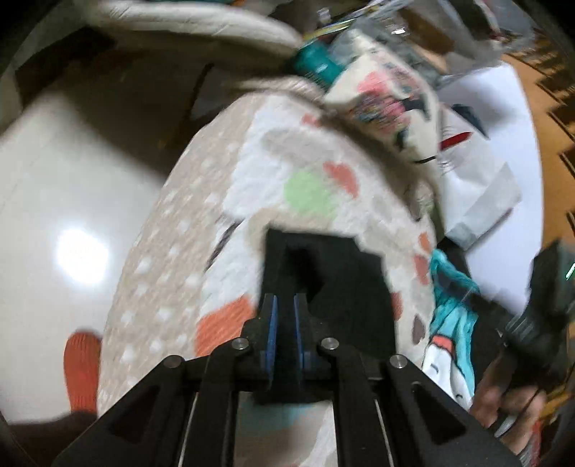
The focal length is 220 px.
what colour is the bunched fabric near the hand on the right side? Teal
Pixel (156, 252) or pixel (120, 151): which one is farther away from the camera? pixel (120, 151)
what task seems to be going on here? Folding or handling cloth items
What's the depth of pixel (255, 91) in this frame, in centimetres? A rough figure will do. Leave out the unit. 35
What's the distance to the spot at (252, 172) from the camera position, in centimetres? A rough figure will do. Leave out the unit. 26
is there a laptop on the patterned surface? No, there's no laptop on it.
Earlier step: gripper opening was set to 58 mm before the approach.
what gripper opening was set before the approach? The gripper opening was set to 58 mm.
